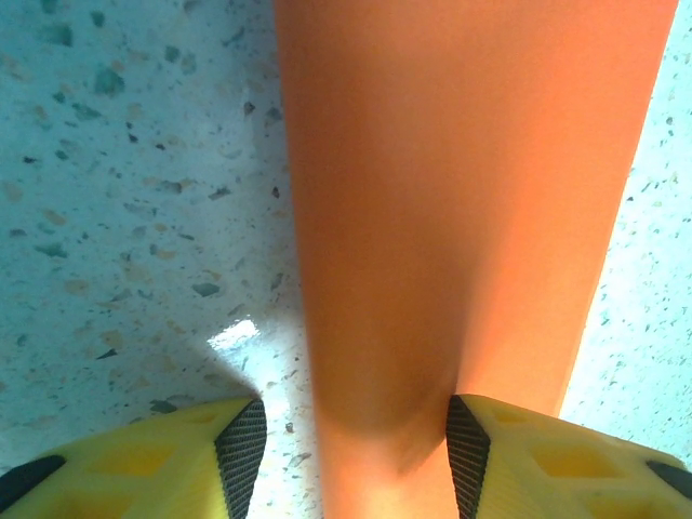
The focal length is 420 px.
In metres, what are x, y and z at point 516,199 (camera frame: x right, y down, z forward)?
(0.035, -0.012, 0.086)

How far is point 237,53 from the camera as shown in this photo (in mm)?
61

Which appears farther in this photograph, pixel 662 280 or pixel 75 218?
pixel 662 280

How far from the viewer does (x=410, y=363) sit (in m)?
0.09

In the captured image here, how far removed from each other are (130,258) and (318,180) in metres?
0.03

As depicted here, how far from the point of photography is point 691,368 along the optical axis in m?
0.18

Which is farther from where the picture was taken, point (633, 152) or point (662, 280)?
point (662, 280)

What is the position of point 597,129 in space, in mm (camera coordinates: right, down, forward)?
(54, -28, 89)

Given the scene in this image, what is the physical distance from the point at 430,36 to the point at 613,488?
70 millimetres

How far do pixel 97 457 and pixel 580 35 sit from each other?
10.9cm

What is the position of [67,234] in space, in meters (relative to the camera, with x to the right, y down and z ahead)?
(-0.041, -0.004, 0.062)

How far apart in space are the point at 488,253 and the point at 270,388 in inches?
2.14

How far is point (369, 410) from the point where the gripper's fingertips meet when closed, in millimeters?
5

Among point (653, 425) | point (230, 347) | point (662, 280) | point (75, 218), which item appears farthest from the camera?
point (653, 425)

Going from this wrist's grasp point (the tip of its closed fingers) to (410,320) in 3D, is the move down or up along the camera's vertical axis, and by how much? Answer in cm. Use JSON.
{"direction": "up", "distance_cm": 2.2}

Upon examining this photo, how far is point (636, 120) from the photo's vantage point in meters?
0.09

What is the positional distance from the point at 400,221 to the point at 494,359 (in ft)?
0.17

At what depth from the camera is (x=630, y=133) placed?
3.72 inches

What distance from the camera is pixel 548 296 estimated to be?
104 mm

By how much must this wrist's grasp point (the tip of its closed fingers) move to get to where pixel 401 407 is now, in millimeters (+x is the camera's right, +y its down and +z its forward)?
(11, -1, 0)

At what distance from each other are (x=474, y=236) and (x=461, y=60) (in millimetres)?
33

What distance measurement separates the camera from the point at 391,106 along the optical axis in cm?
6.7

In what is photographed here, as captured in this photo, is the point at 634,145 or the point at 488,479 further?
the point at 634,145

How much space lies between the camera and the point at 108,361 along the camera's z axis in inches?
2.88

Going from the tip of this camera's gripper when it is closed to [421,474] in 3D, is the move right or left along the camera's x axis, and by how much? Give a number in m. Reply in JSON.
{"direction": "right", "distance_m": 0.018}

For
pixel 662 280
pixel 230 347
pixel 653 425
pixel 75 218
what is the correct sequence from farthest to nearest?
pixel 653 425, pixel 662 280, pixel 230 347, pixel 75 218

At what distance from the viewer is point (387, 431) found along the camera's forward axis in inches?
3.77
